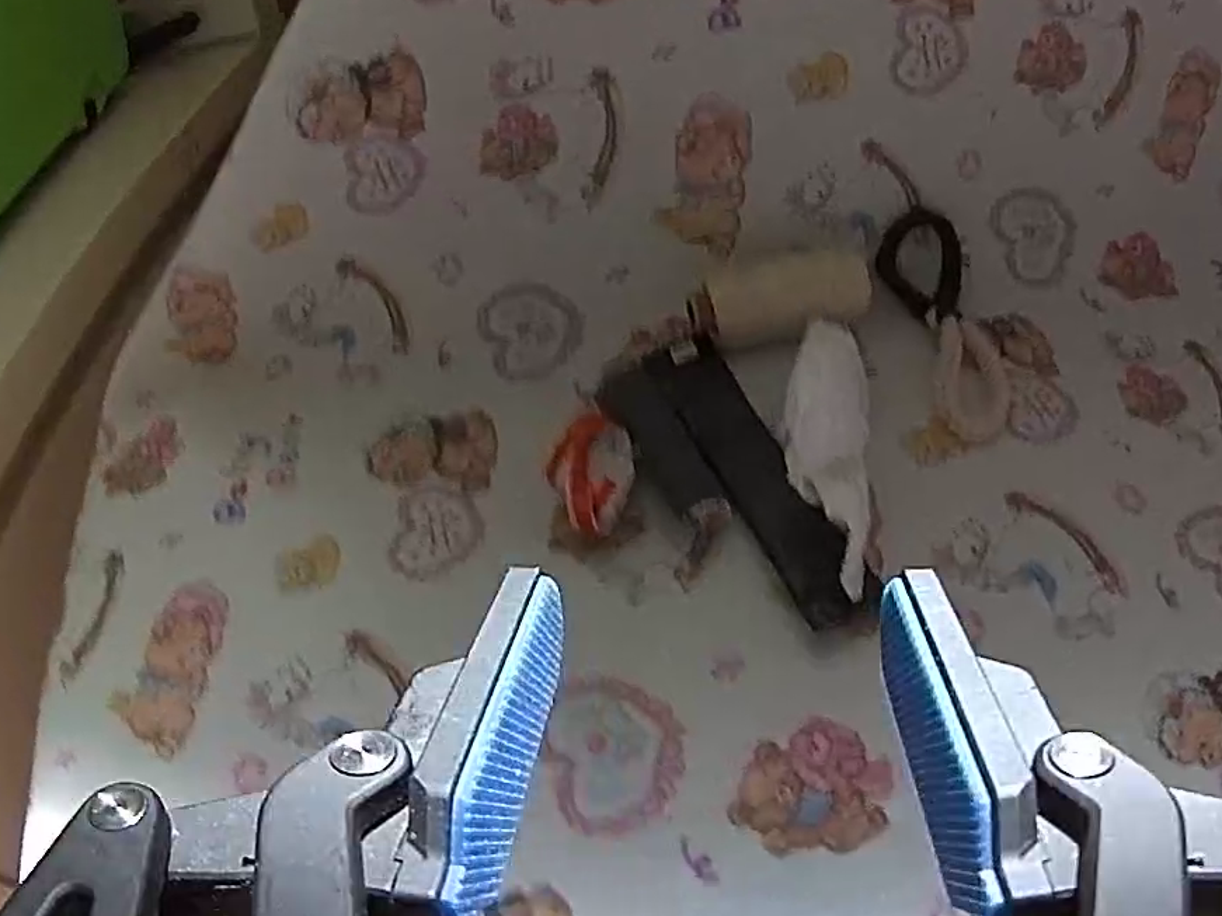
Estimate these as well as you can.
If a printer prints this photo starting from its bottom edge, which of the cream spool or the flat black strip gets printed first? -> the flat black strip
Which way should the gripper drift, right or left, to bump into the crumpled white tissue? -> right
